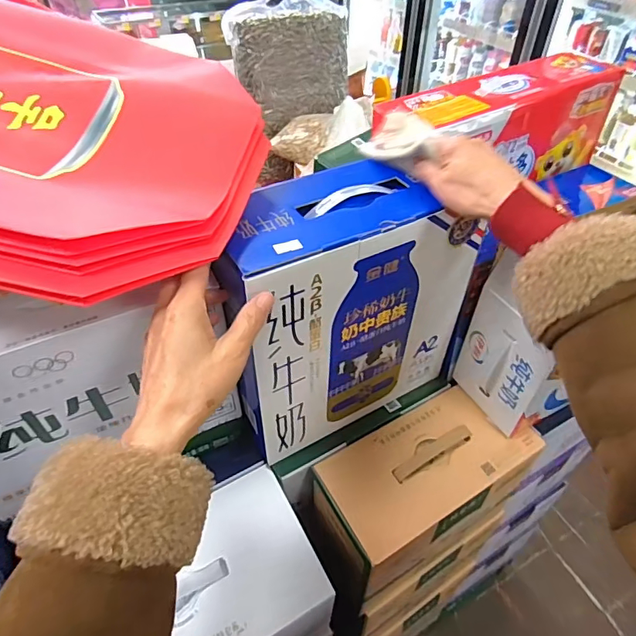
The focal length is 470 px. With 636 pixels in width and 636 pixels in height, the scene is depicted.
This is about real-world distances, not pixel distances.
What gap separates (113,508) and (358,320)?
276mm

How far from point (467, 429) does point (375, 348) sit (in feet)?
0.606

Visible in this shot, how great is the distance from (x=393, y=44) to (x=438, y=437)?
2193 mm

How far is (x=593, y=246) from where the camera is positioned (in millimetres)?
299

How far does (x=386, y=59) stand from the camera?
7.377 feet

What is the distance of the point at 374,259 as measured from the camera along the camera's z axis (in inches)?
16.35

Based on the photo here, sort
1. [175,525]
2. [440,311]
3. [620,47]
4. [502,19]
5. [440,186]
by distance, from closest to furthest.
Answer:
[175,525]
[440,186]
[440,311]
[620,47]
[502,19]

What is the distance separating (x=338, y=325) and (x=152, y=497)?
0.238m

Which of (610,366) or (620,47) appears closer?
(610,366)

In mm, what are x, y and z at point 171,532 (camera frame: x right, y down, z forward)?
(-81, 119, 271)

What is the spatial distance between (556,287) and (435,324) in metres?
0.258

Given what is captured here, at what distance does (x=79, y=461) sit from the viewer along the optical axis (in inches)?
10.62

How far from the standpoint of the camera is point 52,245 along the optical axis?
0.969ft

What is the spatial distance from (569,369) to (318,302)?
0.204 meters

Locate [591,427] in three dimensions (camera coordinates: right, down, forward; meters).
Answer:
(0.190, 0.075, 0.318)

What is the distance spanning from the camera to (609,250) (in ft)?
0.965

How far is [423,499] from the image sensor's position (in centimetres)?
54.4

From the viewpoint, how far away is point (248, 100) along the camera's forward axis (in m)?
0.408

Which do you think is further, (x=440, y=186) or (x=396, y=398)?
(x=396, y=398)

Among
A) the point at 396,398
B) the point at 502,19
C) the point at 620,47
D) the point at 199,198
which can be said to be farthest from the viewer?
the point at 502,19

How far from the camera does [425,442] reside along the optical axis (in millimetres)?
589

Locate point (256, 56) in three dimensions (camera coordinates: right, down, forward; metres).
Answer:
(-0.123, -0.532, 0.927)

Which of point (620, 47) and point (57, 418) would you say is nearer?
point (57, 418)
